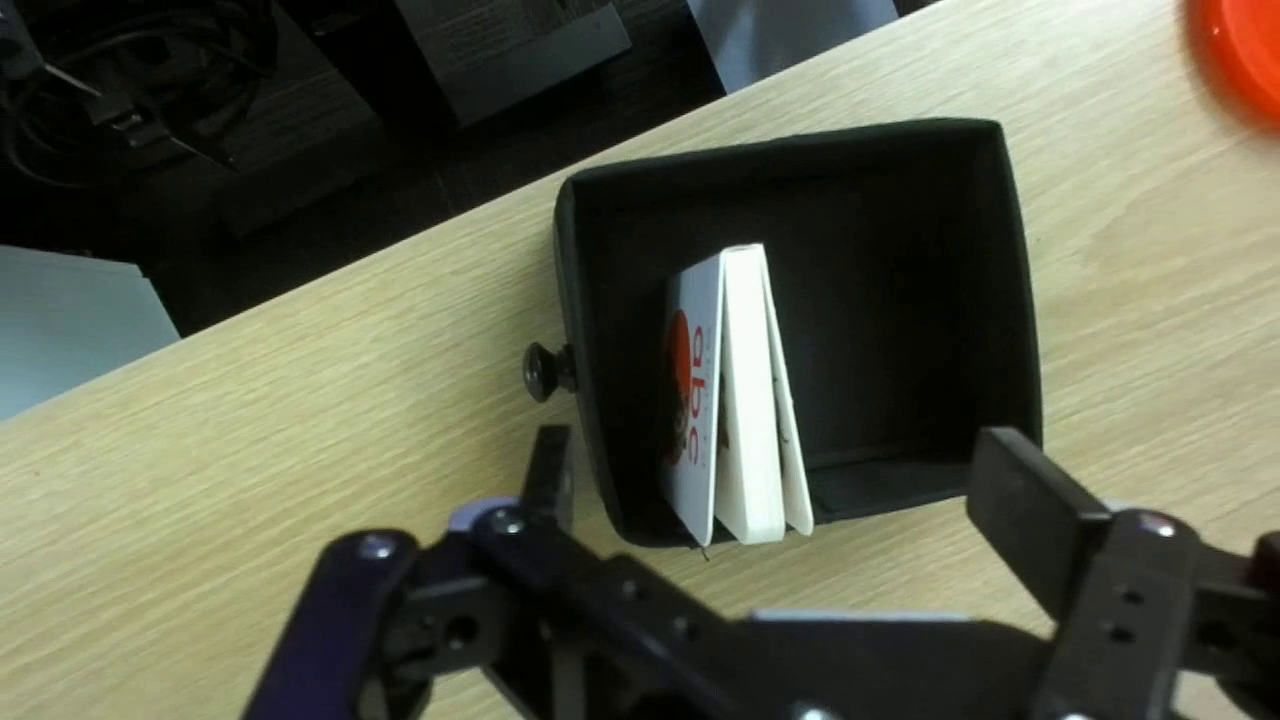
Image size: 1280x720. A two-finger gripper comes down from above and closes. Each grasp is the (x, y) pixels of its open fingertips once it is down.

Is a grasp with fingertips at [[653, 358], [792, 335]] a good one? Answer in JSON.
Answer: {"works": true}

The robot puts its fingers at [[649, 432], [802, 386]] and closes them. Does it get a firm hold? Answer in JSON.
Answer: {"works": true}

